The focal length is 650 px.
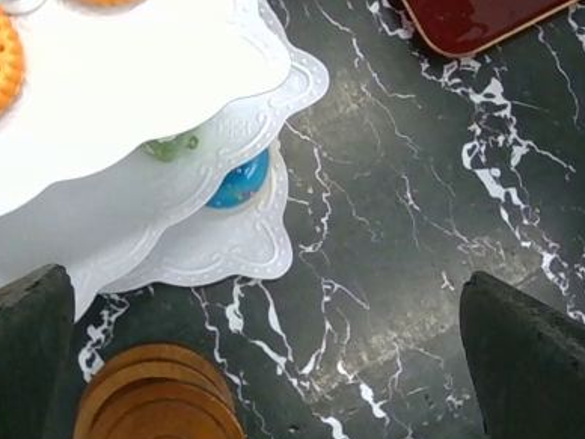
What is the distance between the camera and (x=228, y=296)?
1.561ft

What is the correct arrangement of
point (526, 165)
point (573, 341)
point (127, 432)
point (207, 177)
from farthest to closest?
point (526, 165) → point (127, 432) → point (207, 177) → point (573, 341)

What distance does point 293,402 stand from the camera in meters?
0.478

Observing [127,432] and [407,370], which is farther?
[407,370]

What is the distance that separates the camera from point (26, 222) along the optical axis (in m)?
0.325

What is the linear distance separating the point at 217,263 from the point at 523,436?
1.162ft

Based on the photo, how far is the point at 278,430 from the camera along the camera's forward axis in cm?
47.5

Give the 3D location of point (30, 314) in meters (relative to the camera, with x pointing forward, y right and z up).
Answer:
(0.123, -0.050, -0.018)

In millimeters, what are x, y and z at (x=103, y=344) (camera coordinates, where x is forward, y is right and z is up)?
(463, -135, -89)

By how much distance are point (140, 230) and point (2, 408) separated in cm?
22.4

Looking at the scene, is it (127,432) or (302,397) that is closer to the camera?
(127,432)

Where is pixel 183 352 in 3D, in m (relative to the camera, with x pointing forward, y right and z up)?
(0.456, -0.076, -0.092)

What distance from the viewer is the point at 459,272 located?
1.630 ft

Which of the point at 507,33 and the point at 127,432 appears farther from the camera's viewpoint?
the point at 507,33

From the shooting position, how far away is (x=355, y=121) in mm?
493

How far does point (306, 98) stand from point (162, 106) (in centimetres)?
13.5

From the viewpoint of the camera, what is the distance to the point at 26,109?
0.217 metres

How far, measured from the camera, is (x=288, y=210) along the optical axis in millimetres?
484

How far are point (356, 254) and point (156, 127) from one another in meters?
0.293

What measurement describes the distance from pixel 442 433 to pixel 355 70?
0.915 feet

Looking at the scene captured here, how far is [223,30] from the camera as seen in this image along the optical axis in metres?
0.224

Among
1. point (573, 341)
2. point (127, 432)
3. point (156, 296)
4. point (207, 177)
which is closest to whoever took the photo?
point (573, 341)

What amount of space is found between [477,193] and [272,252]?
0.547 feet
